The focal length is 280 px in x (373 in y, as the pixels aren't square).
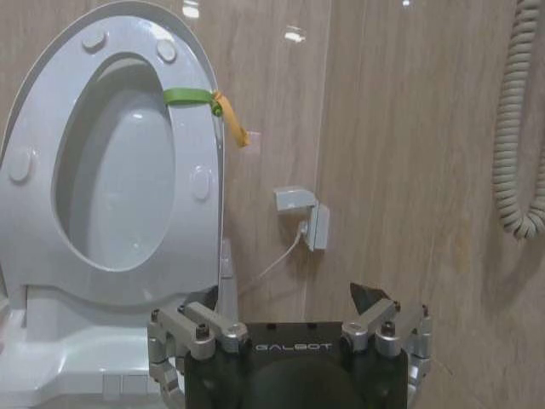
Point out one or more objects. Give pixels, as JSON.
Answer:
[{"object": "raised lid", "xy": [111, 187]}]

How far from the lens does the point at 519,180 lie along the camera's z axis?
0.858ft

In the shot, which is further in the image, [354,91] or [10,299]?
[354,91]

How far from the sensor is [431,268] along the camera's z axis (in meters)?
0.36

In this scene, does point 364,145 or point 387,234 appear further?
point 364,145

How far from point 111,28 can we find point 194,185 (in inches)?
11.35

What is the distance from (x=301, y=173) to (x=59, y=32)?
69.9 cm

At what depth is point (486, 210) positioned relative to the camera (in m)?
0.29

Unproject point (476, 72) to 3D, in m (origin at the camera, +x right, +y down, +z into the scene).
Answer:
(0.235, -0.121, 0.320)

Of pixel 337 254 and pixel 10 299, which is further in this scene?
pixel 337 254

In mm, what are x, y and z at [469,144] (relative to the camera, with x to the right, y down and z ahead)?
(227, -57, 320)

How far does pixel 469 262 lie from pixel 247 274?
57.3cm

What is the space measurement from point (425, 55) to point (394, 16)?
0.431 ft

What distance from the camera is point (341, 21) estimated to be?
77.1 centimetres

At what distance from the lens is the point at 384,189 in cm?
48.9

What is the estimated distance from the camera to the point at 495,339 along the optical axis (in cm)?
27.0

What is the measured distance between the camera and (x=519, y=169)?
263mm

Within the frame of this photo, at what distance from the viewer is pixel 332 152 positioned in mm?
748
